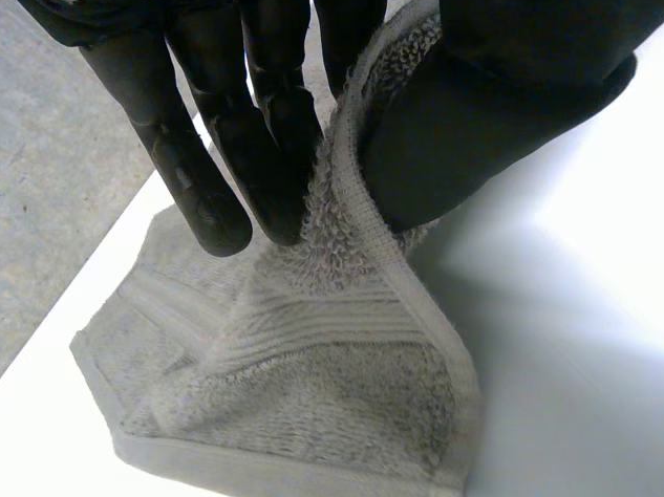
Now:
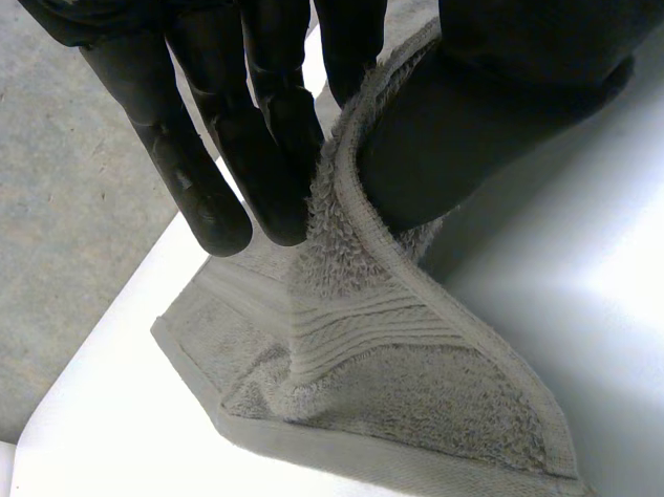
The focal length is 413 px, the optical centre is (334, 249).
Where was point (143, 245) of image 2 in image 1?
[74, 262]
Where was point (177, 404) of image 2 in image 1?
[100, 441]
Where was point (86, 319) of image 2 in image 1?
[7, 346]
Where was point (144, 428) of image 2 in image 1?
[62, 471]
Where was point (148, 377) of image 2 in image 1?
[71, 411]
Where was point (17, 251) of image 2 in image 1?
out of view
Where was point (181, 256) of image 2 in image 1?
[115, 272]
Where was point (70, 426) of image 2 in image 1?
out of view
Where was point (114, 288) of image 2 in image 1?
[41, 310]
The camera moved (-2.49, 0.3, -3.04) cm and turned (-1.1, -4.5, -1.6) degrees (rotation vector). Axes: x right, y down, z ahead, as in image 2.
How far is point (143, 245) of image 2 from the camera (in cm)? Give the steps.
Match in image 1: (74, 262)
Lens distortion: small
With the camera's turn undone = (74, 262) rotated by (1.1, 4.5, 1.6) degrees = (117, 247)
Disparity in x = 117 − 143 = -26 px
Pixels from centre = 117 − 334 = -217 px
Depth = (focal length × move right − pixels from centre × move ahead) / disparity = (413 × (-2.49) − (-217) × (-3.04)) / (-26) = (-1028.37 − 659.68) / (-26) = -1688.05 / (-26) = 64.9 cm
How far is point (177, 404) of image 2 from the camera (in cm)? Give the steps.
Match in image 1: (100, 441)
Lens distortion: small
With the camera's turn undone = (100, 441) rotated by (1.1, 4.5, 1.6) degrees = (138, 418)
Disparity in x = 138 − 177 = -39 px
Pixels from centre = 138 − 334 = -196 px
Depth = (focal length × move right − pixels from centre × move ahead) / disparity = (413 × (-2.49) − (-196) × (-3.04)) / (-39) = (-1028.37 − 595.84) / (-39) = -1624.21 / (-39) = 41.6 cm
